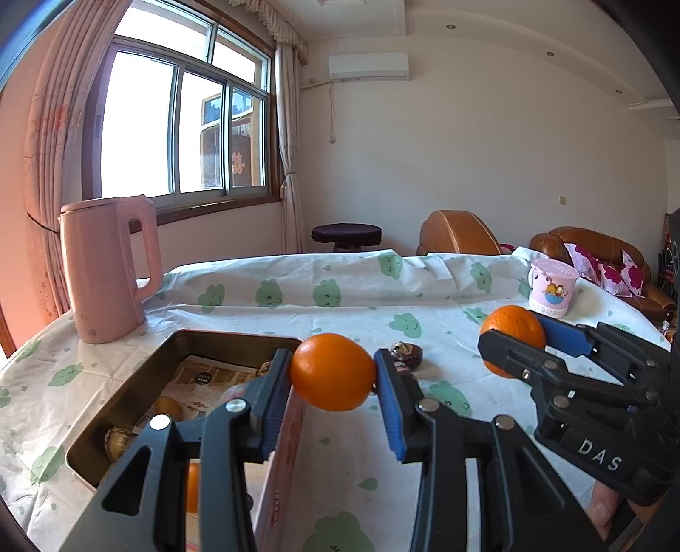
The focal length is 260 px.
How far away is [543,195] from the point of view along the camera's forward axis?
1896 millimetres

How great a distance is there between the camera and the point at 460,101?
5.935 ft

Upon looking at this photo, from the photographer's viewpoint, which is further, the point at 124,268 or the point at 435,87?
the point at 435,87

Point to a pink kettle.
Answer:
(106, 267)

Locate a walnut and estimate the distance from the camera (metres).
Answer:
(407, 354), 0.256 metres

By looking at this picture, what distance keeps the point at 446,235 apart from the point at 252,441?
151.9 centimetres

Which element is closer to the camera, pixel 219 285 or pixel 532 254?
pixel 219 285

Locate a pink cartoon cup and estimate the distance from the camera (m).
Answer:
(552, 286), 0.324 m

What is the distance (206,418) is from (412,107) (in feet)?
9.03

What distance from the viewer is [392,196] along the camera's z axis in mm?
2357

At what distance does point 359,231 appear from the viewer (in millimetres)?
2078

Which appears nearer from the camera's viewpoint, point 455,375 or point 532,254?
point 455,375

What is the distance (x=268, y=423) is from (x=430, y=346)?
0.26m

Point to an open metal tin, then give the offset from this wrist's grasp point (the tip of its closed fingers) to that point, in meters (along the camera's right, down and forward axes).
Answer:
(127, 389), offset (-0.176, 0.050, 0.029)

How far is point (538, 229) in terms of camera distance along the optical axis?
6.688ft

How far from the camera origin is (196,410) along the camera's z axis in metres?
0.20

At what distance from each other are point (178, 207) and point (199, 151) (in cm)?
49.8

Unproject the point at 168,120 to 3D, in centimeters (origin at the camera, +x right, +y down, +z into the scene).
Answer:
(-94.6, -97.7, 102.8)

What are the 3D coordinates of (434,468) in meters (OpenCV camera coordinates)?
(0.026, 0.045, 0.051)

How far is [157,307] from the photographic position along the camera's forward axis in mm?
384

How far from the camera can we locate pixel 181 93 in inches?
39.73
